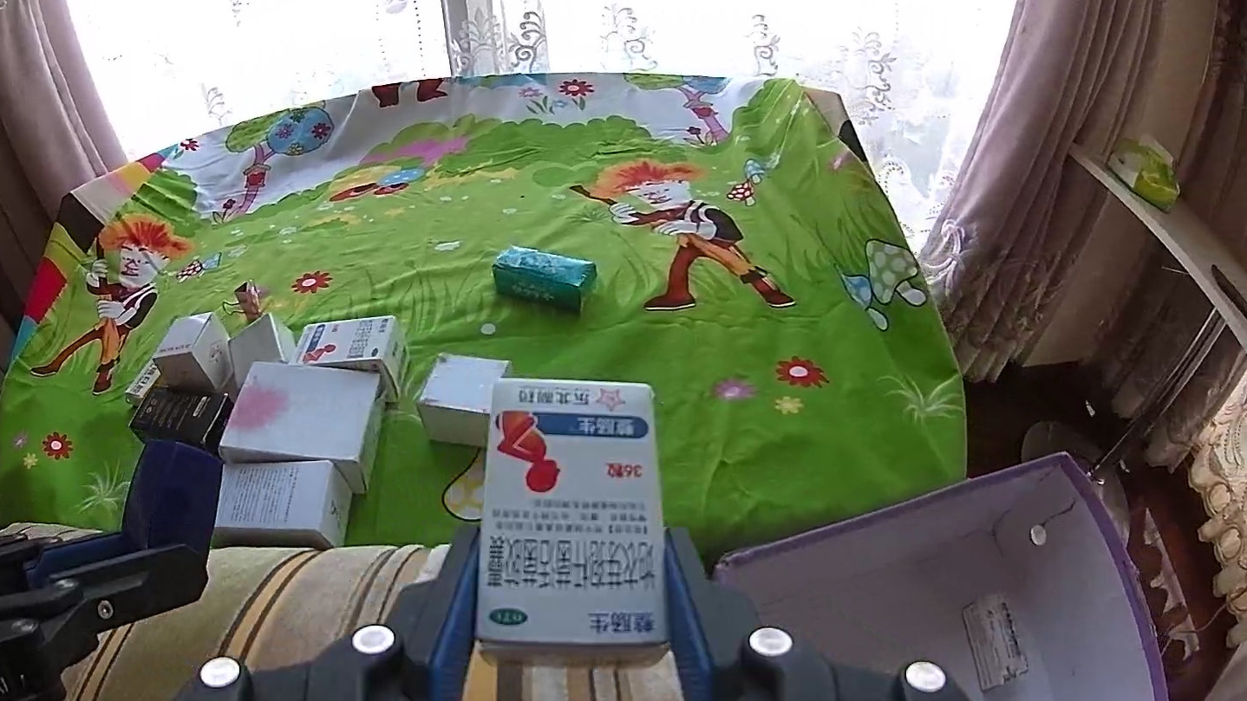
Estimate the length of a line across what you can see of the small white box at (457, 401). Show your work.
True size: about 5.1 cm
Opposite edges: (445, 442), (472, 357)
Size in pixels = sqrt((472 - 445)^2 + (442 - 357)^2) = 89 px
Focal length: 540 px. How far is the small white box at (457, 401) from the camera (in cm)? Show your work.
Distance from the camera = focal length * true size / size in pixels = 540 * 5.1 / 89 = 30.9 cm
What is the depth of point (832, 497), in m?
0.272
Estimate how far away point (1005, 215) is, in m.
0.667
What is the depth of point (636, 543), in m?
0.111
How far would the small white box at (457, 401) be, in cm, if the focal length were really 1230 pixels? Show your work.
Distance from the camera = focal length * true size / size in pixels = 1230 * 5.1 / 89 = 70.5 cm
